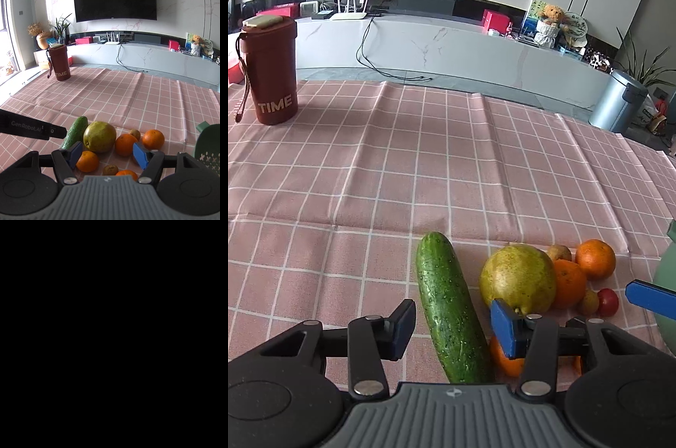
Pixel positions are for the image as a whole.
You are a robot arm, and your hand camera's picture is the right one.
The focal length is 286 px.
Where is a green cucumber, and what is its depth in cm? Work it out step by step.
Position in the image: (449, 310)
Opposite edges: (426, 319), (472, 303)
Size in the image = sqrt((472 - 426)^2 + (319 - 303)^2) = 49 px
Physical size: about 3.7 cm
Depth = focal length * physical size / size in the image = 286 * 3.7 / 49 = 21.6 cm
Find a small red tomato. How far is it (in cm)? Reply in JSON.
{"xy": [608, 302], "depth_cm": 25.0}
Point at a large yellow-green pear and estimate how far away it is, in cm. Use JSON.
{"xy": [518, 278], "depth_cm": 20.2}
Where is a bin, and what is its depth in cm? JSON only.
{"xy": [620, 101], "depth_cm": 127.2}
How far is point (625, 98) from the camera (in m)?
1.241
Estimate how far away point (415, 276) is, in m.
0.251
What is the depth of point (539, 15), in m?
1.313
